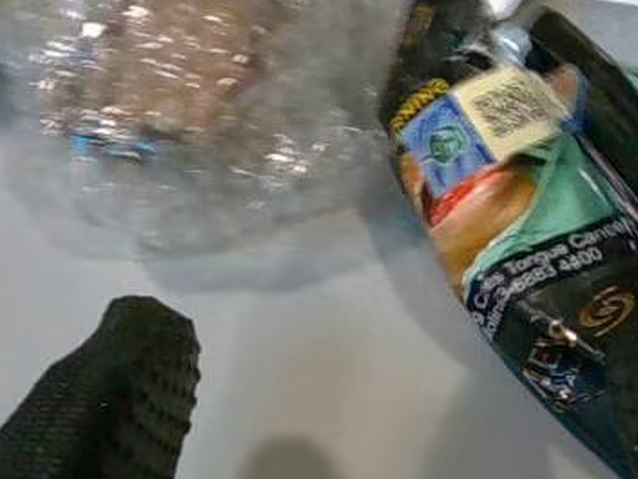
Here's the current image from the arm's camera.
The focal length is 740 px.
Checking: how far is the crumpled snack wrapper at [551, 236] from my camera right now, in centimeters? around 11.4 cm
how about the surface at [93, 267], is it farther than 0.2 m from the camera no
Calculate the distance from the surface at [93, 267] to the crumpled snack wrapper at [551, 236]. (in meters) around 0.083 m
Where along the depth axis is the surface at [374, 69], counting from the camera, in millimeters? around 145 mm
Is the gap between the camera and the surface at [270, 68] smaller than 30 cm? yes
